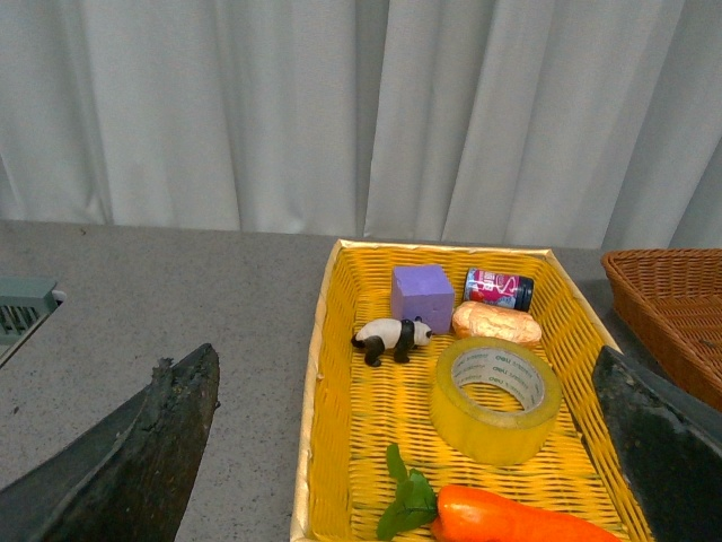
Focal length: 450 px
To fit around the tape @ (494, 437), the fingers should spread four inches.
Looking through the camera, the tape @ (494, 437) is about fourteen inches away.
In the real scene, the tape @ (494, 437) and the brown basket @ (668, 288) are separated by sixteen inches, point to point.
